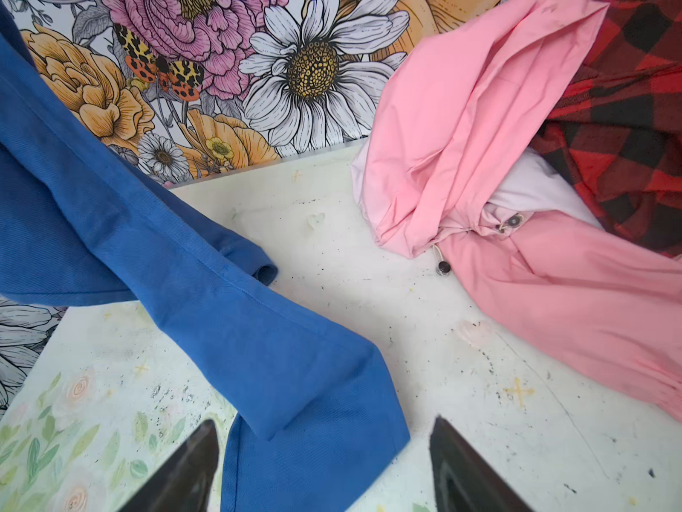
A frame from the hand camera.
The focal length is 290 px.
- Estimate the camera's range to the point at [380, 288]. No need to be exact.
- Somewhere near 40 cm.
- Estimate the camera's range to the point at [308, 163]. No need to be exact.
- Somewhere near 60 cm.
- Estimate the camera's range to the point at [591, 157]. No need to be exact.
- Somewhere near 31 cm.
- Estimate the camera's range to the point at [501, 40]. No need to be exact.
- Somewhere near 29 cm.
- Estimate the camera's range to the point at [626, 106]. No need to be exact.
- Somewhere near 27 cm.
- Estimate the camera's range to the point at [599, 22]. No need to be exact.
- Somewhere near 27 cm.
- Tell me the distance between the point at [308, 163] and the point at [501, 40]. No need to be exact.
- Approximately 38 cm.
